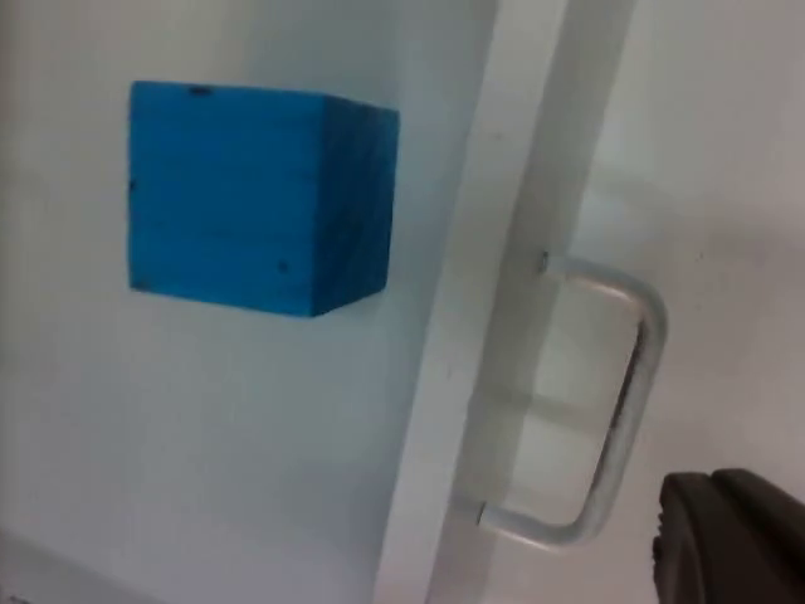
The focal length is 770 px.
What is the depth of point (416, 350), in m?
0.239
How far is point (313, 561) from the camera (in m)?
0.270
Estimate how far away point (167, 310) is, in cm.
28.7
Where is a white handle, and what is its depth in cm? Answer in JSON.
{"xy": [608, 282], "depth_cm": 20.7}
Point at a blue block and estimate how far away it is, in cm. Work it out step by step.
Position in the image: (260, 189)
Endpoints: (250, 308), (266, 91)
Apparent size = √((266 - 250)² + (308 - 91)²) = 218 px
Real size ≈ 5.0 cm
Depth = focal length × real size / apparent size = 770 × 5.0 / 218 = 17.7 cm
